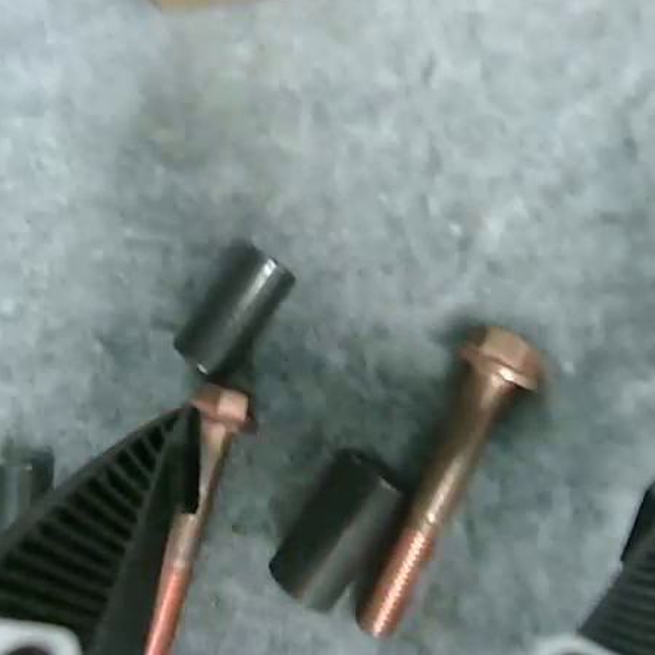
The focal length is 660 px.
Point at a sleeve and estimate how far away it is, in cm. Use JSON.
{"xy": [335, 547], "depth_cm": 14.4}
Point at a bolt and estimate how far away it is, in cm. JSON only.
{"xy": [451, 467], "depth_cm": 14.5}
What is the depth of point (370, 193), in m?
0.17
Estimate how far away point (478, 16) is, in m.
0.17
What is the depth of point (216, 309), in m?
0.17
